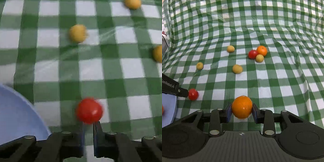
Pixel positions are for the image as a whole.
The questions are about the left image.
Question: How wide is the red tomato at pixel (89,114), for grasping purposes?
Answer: approx. 31 mm

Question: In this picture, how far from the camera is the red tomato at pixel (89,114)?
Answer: approx. 187 mm

